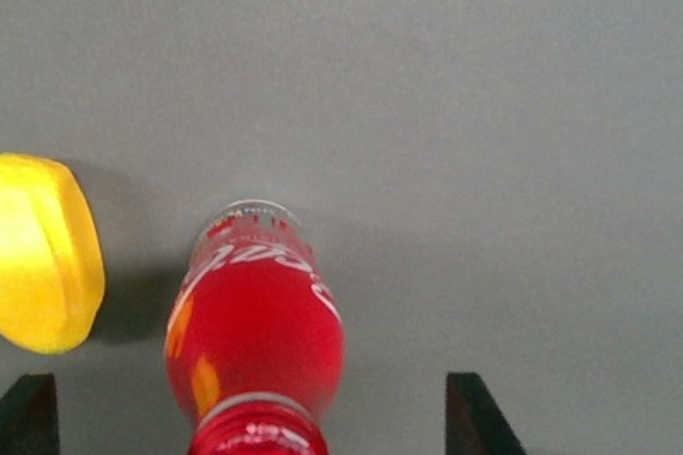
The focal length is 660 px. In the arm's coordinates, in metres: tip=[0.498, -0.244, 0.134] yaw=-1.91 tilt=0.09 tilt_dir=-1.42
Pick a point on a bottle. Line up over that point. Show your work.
Bottle: at (252, 351)
Going straight down, the gripper lands at: (243, 386)
Gap right in the picture ≈ 0.003 m
Gap up in the picture ≈ 0.010 m
Picture right, in the arm's axes = (cos(yaw), sin(yaw)) = (cos(-1.91), sin(-1.91)) = (-0.333, -0.943)
Picture up, in the arm's axes = (-sin(yaw), cos(yaw)) = (0.943, -0.333)
Move = gap right · picture right + gap up · picture up = 0.003 · (-0.333, -0.943) + 0.010 · (0.943, -0.333) = (0.008, -0.006) m
New position = tip + move = (0.498, -0.244) + (0.008, -0.006) = (0.506, -0.250) m
Length of the move = √(0.008² + (-0.006)²) = 0.010 m
Already lined up (within 0.02 m)? 0.010 < 0.02, so yes
